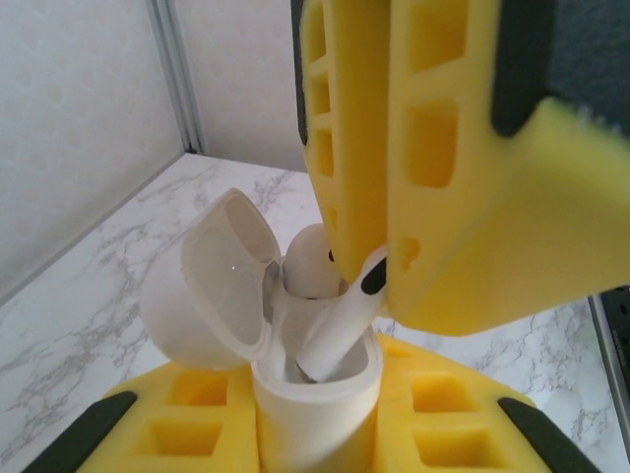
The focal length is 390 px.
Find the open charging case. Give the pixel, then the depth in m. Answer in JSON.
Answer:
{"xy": [296, 395], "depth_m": 0.054}

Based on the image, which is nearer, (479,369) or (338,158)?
(338,158)

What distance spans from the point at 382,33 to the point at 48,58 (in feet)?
1.990

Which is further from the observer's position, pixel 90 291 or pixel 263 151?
pixel 263 151

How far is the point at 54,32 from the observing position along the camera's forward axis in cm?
51.3

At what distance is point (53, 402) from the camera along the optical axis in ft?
1.281

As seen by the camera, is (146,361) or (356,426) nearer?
(356,426)

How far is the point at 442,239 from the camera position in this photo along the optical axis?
44 millimetres

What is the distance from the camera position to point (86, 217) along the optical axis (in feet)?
2.068

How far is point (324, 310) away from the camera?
0.239 ft

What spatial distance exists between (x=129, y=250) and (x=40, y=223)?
132mm

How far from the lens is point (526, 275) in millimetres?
45

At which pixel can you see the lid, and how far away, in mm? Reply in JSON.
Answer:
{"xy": [208, 286], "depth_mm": 57}

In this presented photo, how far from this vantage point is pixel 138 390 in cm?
6.3

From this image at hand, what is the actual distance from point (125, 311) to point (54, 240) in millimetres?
208

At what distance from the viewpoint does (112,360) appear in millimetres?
427

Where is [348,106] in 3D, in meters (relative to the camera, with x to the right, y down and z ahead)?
(0.007, -0.024, 0.072)

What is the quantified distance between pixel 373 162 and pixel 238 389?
0.047 meters

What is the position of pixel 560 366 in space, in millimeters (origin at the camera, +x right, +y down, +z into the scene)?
(266, 139, 409)
